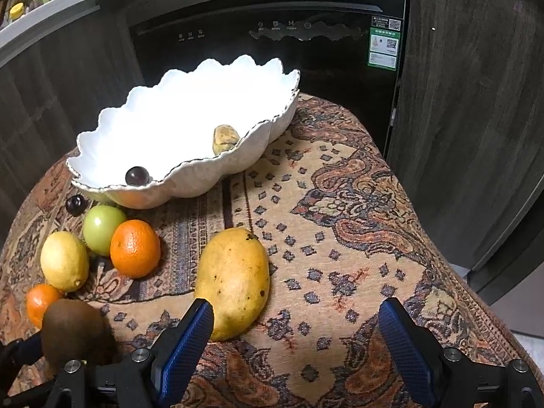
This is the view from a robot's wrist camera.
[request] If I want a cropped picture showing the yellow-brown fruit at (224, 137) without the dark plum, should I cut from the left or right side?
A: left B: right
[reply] A
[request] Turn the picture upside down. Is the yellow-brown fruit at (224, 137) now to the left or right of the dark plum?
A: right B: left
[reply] B
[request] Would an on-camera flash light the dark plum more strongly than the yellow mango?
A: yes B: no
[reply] B
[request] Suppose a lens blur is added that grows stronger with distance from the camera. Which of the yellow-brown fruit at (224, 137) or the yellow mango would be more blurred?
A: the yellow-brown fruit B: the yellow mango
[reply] A
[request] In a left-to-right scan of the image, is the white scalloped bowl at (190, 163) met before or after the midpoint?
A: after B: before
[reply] B
